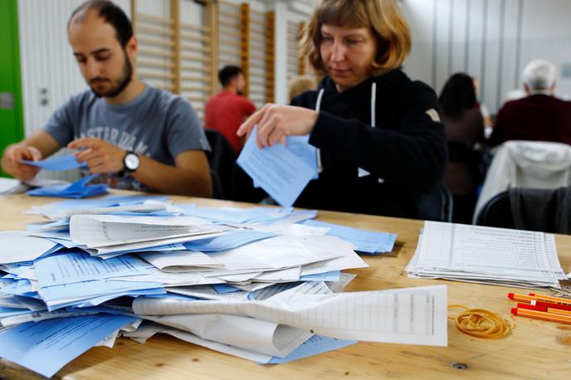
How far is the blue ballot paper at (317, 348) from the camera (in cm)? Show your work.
Opposite edges: (268, 364), (355, 341)
Physical size ≈ 9.8 cm
Size in the image = √((355 - 268)² + (364 - 341)²) = 90 px
Focal length ≈ 500 px
Depth = focal length · physical size / size in the image = 500 · 9.8 / 90 = 54.4 cm
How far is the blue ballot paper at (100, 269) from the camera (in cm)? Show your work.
Opposite edges: (36, 280), (151, 265)
Physical size ≈ 15.6 cm
Size in the image = √((151 - 36)² + (280 - 265)²) = 116 px
Depth = focal length · physical size / size in the image = 500 · 15.6 / 116 = 67.2 cm
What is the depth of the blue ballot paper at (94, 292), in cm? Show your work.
Opposite edges: (42, 300), (159, 282)
Physical size ≈ 14.1 cm
Size in the image = √((159 - 42)² + (300 - 282)²) = 118 px
Depth = focal length · physical size / size in the image = 500 · 14.1 / 118 = 59.7 cm
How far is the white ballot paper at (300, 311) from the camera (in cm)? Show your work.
Opposite edges: (134, 313), (446, 313)
Physical size ≈ 33.1 cm
Size in the image = 446 - 134 = 312 px
Depth = focal length · physical size / size in the image = 500 · 33.1 / 312 = 53.0 cm
